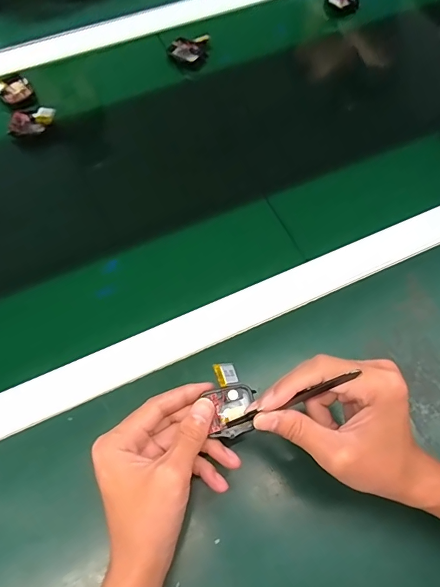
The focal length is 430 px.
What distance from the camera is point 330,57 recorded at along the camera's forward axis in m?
1.18

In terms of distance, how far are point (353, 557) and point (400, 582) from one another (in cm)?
3.9

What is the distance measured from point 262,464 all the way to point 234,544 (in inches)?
2.68

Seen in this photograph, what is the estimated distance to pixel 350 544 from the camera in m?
0.33

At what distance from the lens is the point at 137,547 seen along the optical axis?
0.850 ft

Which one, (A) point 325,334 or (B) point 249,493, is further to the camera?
(A) point 325,334

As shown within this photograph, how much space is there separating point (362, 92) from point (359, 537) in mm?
1154

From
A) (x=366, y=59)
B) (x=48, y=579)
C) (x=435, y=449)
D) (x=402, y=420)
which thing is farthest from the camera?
(x=366, y=59)

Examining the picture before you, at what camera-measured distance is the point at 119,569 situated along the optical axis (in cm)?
25.8

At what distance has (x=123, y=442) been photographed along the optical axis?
0.29 meters

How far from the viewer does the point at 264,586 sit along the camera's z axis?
308 millimetres

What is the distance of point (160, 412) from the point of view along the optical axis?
312 millimetres

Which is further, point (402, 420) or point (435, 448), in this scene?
point (435, 448)

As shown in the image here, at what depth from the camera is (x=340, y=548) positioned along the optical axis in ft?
1.06

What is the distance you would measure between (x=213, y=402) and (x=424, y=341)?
227mm

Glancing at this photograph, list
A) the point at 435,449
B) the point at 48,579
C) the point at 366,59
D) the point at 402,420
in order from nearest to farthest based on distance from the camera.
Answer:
the point at 402,420 → the point at 48,579 → the point at 435,449 → the point at 366,59

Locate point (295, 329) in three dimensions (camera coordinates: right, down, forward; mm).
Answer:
(73, 37, 415)

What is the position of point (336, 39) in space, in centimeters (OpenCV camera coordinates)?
(28.6, -60.4, 114.6)

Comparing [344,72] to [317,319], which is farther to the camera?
[344,72]

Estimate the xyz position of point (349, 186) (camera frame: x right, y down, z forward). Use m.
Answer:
(0.160, -0.127, 0.554)

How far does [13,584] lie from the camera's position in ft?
1.01

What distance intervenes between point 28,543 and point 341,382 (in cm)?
27.7

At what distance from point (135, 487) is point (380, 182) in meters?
0.46
